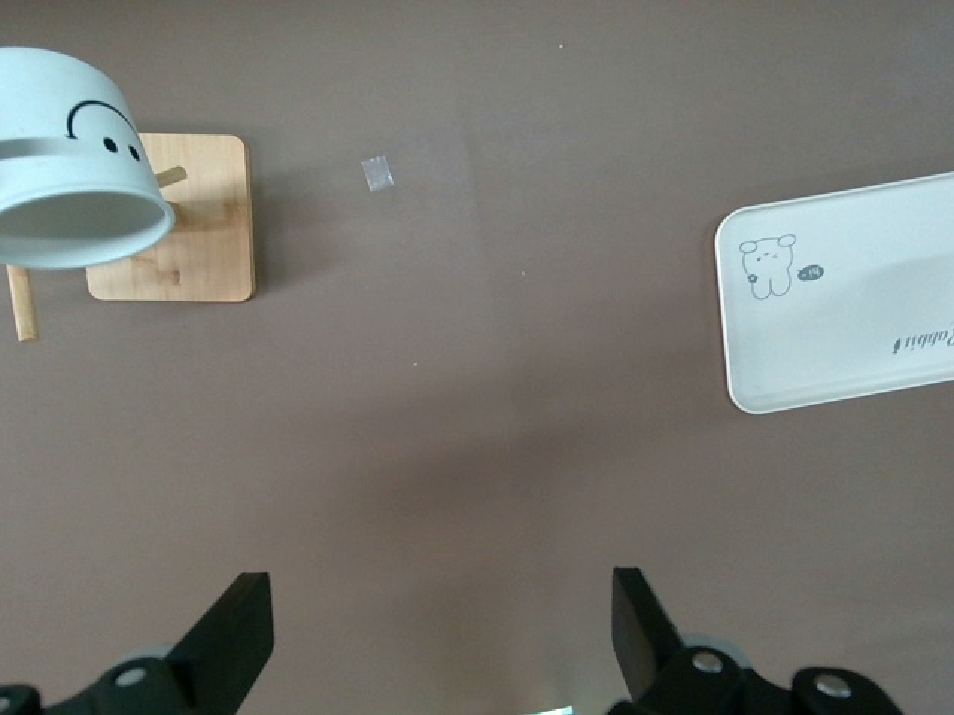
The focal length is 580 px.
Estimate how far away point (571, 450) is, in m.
0.627
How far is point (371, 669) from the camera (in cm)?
66.3
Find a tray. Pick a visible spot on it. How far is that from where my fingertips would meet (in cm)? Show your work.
Where the fingertips would meet: pixel (445, 582), depth ≈ 16.4 cm
Tray: pixel (836, 282), depth ≈ 60.5 cm
Ahead = object depth − fingertip depth = 60.5 − 16.4 = 44.1 cm
Right of the fingertips ≈ 38.6 cm
Down from the fingertips ≈ -14.9 cm
Straight-line distance = √(ahead² + right² + down²) = √(44.1² + 38.6² + (-14.9)²) = 60.5 cm
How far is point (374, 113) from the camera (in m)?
0.561
